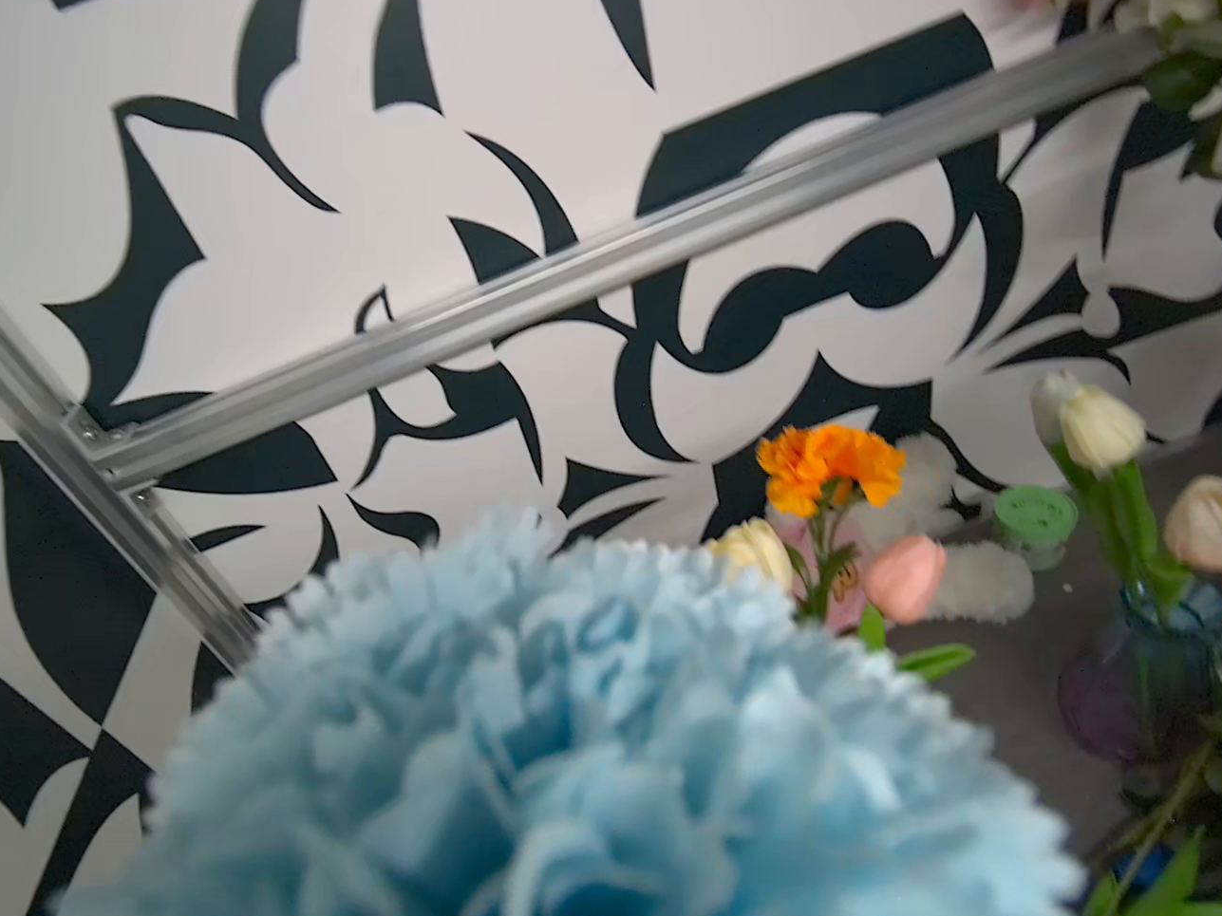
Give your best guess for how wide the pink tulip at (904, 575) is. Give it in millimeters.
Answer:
41 mm.
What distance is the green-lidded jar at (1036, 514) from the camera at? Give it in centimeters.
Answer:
62.2 cm.
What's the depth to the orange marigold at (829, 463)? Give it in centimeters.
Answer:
33.4 cm.
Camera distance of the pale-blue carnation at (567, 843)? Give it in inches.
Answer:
2.1 in.
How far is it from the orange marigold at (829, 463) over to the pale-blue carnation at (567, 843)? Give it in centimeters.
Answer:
32.1 cm.
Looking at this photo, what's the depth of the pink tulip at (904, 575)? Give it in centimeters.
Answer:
31.3 cm.
